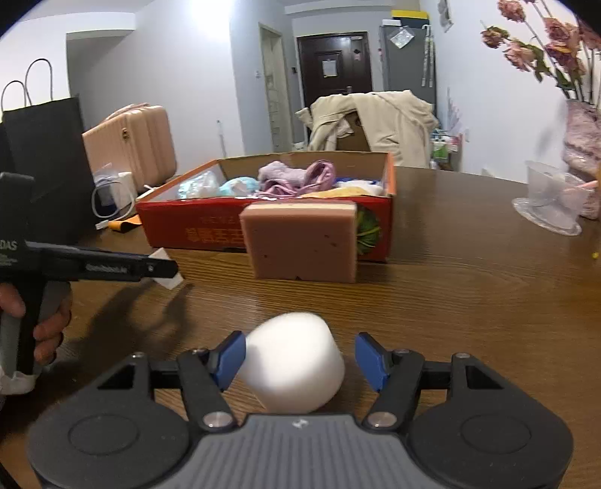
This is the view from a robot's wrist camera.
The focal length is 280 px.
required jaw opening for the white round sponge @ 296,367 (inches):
2
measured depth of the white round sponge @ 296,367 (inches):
5
